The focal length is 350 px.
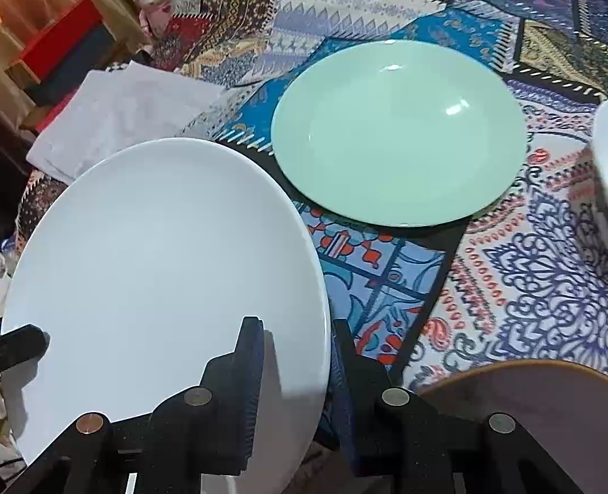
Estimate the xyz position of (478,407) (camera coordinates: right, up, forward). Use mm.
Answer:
(71, -65, 121)

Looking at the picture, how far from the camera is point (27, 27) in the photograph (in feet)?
3.00

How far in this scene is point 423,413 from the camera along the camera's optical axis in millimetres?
70

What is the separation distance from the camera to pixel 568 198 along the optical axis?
17.0 centimetres

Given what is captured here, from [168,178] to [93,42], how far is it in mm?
925

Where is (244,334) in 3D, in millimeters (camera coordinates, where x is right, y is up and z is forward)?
(-18, -27, 106)

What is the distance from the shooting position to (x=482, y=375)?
0.12 m

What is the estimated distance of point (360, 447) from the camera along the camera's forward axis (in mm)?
65

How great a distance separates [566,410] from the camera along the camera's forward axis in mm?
108

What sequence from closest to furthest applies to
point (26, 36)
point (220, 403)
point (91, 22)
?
point (220, 403) < point (91, 22) < point (26, 36)

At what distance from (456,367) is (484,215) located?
92 millimetres

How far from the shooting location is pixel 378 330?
0.17 m

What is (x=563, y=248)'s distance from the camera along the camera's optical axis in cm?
15.7

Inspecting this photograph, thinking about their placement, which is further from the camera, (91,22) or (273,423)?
(91,22)

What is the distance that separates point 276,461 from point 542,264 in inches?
6.22

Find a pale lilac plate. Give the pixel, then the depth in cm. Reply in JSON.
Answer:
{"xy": [546, 415], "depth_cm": 11.2}

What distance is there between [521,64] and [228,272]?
29.6 centimetres

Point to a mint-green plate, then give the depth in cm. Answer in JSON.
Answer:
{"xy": [397, 131], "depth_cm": 23.7}

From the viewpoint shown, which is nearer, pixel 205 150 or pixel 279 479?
pixel 279 479

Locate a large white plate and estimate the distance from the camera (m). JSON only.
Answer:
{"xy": [162, 266], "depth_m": 0.161}

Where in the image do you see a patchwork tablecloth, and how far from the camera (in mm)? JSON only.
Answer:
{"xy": [557, 277], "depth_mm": 149}
